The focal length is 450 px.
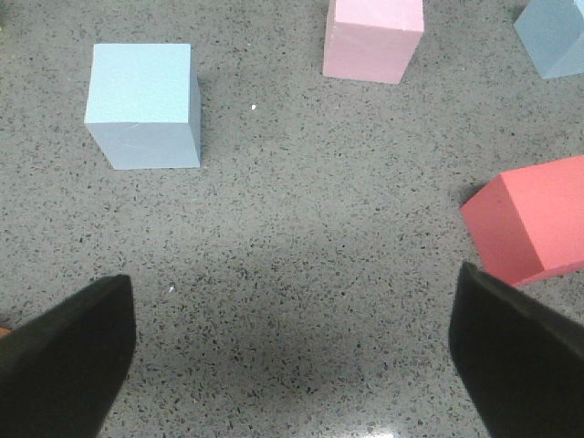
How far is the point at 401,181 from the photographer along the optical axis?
0.329 m

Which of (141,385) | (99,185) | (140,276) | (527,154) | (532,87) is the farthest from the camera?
(532,87)

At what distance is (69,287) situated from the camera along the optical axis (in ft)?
0.931

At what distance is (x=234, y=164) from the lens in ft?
1.068

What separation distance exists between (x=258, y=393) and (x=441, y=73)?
0.920 feet

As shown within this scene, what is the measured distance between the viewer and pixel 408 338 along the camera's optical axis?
0.286m

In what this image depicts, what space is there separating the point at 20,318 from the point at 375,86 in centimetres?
29.7

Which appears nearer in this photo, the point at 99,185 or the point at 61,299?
the point at 61,299

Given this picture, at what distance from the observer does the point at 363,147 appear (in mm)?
338

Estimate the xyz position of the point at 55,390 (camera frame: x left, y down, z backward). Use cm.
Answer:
(3.7, 3.0, -7.1)

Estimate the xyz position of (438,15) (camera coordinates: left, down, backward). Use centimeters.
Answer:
(-12.8, -16.1, -39.5)

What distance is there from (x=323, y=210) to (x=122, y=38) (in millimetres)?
214

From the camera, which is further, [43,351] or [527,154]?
[527,154]

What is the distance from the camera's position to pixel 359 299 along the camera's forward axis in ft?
0.962

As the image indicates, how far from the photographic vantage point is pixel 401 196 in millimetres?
324

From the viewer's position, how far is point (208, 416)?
0.261 meters

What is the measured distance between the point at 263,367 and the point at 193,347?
44 millimetres

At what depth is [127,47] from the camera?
285 millimetres

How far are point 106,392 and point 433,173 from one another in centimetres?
29.0

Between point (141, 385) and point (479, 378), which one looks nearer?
point (479, 378)

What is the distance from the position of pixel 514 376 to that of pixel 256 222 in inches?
9.43

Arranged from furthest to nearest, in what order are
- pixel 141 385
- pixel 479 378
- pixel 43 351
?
pixel 141 385
pixel 479 378
pixel 43 351

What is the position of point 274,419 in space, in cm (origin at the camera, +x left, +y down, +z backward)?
(1.1, 12.9, -26.3)
